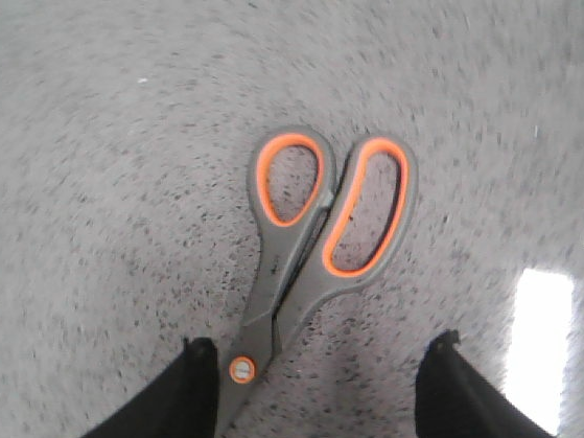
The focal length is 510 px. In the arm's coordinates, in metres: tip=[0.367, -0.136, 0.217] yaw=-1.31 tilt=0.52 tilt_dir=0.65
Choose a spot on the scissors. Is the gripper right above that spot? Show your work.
Scissors: pixel (297, 277)
Spot straight below the gripper: (366, 338)
Offset right in the picture ≈ -0.029 m
Offset up in the picture ≈ 0.025 m
Picture right, in the arm's axes = (cos(yaw), sin(yaw)) = (cos(-1.31), sin(-1.31)) = (0.258, -0.966)
Picture up, in the arm's axes = (-sin(yaw), cos(yaw)) = (0.966, 0.258)
Move = offset right · picture right + offset up · picture up = -0.029 · (0.258, -0.966) + 0.025 · (0.966, 0.258) = (0.017, 0.034) m
Goal = tip + move = (0.367, -0.136) + (0.017, 0.034) = (0.384, -0.102) m
Distance to move = √(0.017² + 0.034²) = 0.038 m
Lined up (within 0.02 m)? 0.038 ≥ 0.02, so no
